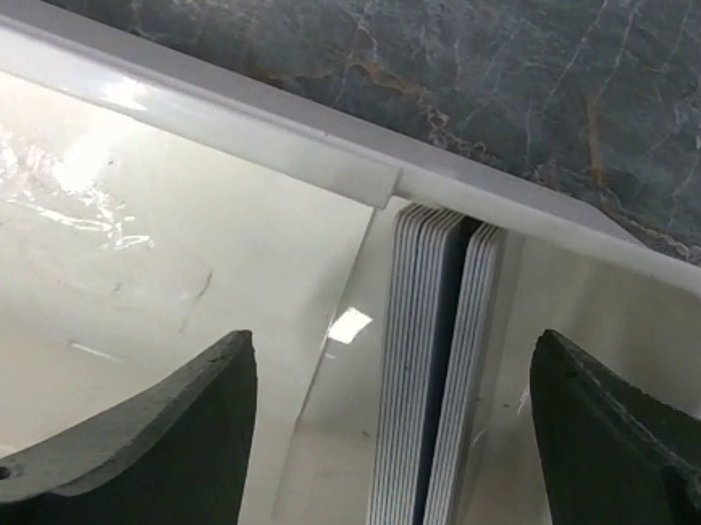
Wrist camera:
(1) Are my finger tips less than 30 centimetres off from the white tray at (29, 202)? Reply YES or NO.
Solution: YES.
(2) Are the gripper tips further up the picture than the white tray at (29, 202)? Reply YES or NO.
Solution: NO.
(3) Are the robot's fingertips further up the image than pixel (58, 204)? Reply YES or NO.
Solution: NO.
